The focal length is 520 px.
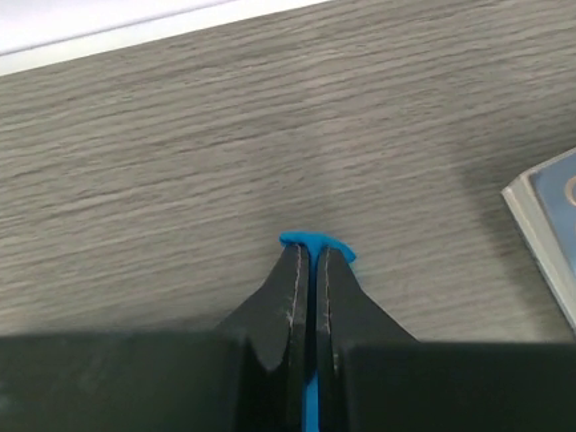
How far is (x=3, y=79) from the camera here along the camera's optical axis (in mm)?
209

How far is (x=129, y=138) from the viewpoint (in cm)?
19.7

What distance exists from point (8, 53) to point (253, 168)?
0.360 ft

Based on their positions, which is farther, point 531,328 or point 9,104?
point 9,104

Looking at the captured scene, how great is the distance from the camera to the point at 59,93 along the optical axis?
0.204m

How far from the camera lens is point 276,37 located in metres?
0.193

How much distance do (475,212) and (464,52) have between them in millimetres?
58

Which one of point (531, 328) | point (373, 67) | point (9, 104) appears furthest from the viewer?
point (9, 104)

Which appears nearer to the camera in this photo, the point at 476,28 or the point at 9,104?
the point at 476,28

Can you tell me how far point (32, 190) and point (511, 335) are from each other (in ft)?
0.585

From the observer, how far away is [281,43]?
193 millimetres

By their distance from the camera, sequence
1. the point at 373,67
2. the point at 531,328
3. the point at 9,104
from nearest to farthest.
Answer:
the point at 531,328
the point at 373,67
the point at 9,104

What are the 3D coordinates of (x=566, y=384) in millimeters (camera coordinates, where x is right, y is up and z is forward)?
(18, -11, 32)

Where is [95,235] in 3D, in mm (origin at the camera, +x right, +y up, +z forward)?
(-70, -7, 194)

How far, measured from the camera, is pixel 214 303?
0.183 m

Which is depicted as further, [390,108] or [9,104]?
[9,104]

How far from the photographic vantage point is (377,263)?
6.94 inches

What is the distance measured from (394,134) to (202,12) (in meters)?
0.087

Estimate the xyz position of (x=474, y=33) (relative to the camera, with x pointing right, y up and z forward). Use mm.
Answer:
(67, 66, 182)

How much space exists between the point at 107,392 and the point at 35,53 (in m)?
0.208

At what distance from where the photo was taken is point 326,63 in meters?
0.189

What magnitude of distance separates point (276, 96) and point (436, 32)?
2.49 inches

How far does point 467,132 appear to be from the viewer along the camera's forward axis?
17.7cm
